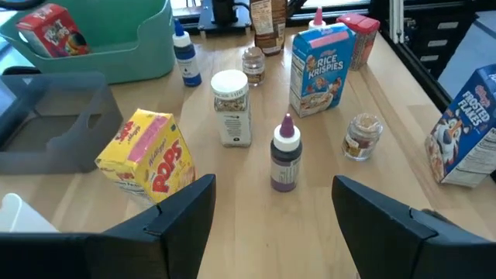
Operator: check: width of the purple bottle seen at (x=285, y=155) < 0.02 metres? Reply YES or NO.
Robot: NO
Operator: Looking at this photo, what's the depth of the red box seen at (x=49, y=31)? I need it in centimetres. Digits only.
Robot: 43.3
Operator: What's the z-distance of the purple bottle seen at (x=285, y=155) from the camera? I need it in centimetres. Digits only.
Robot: 26.8
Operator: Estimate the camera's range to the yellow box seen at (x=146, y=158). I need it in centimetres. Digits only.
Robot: 23.0
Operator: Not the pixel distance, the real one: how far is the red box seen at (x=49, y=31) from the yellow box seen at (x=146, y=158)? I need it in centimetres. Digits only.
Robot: 38.7
